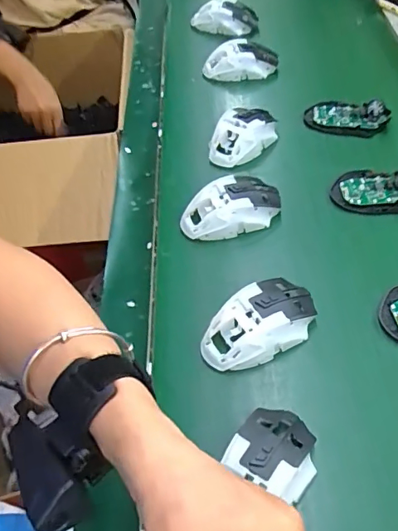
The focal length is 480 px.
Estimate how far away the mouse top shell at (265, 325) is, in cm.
45.4
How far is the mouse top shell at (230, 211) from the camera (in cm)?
54.8
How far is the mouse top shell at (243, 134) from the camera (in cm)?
64.7
